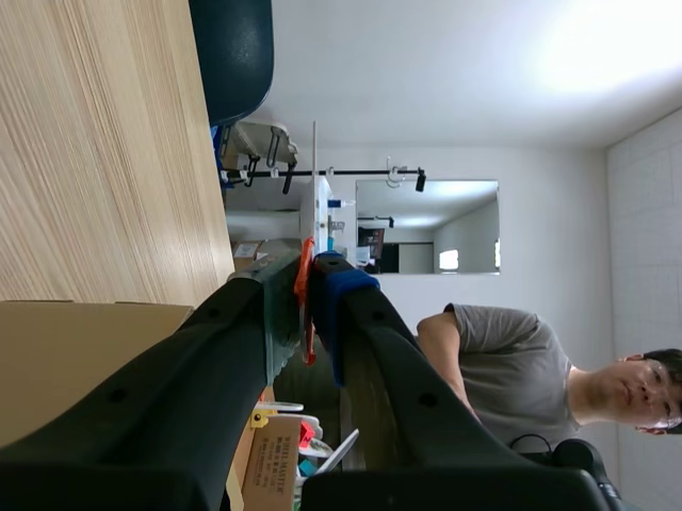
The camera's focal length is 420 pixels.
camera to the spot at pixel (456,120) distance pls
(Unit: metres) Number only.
2.21
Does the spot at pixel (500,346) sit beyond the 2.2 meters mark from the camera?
no
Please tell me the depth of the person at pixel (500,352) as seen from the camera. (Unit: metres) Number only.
1.00
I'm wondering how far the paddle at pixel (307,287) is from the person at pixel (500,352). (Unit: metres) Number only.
0.99
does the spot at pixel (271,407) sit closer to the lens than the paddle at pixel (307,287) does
no
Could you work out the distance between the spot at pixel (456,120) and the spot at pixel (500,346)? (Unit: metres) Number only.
1.56
